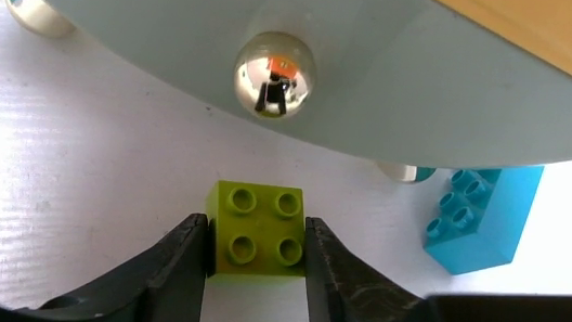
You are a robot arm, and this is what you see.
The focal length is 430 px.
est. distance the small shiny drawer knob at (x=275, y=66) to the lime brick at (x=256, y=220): 5.3 cm.
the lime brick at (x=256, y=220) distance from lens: 14.1 cm.
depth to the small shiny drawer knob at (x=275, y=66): 11.0 cm.
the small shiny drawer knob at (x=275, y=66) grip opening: 2.2 cm.
